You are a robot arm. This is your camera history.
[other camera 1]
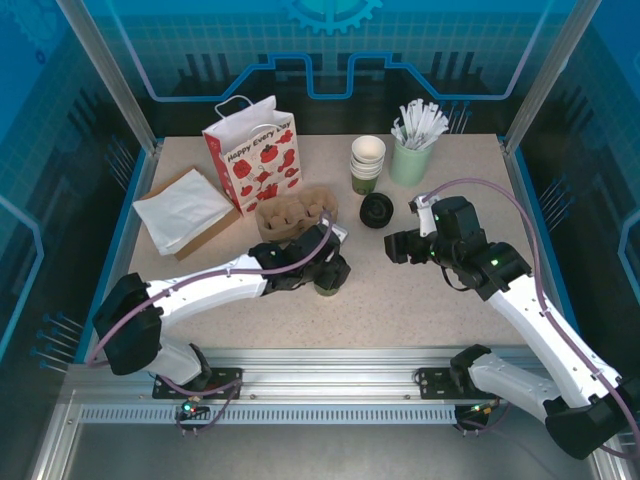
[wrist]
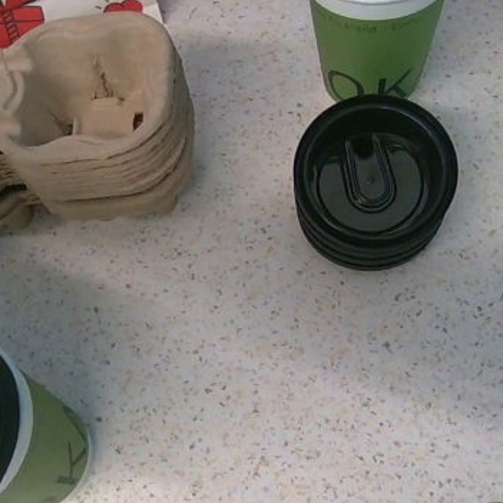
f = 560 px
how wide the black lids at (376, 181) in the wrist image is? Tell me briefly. 88 millimeters or so.
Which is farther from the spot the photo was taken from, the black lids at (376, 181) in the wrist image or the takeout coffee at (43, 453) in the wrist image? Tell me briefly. It would be the black lids.
